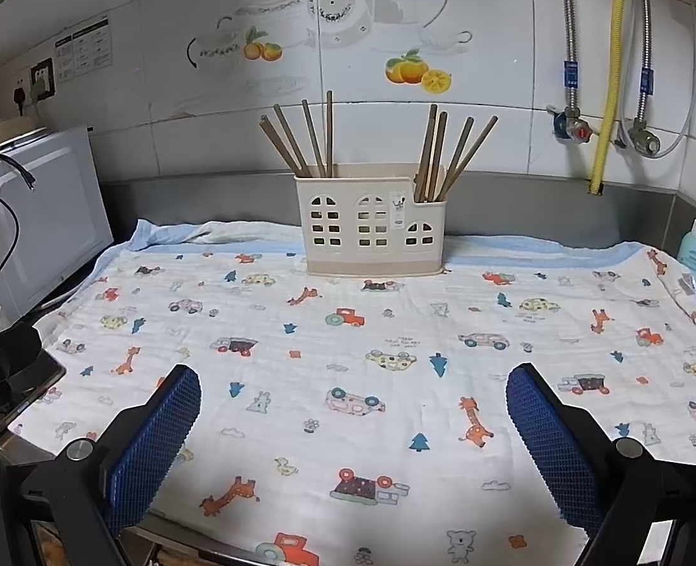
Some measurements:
Could you estimate how far the cream caddy seen at 369,229 is from the camera (inches)? Round it.
20 inches

What's the straight distance from the spot at 483,259 over to the cream caddy seen at 369,229 (inches)? Round it.
7 inches

Does the camera see the spot at 528,355 from a shorter distance than the spot at 483,259?
yes

How much farther from the viewer is the spot at 51,173 than the spot at 401,418 (inches)? Round it.
6 inches

Is the camera more than 14 inches away from the spot at 425,88?
yes

Give me the depth of the spot at 180,160. (in inches) Round it.
25 inches

Please report the distance between the lens and the spot at 56,155. (in inches) Round it.
19 inches

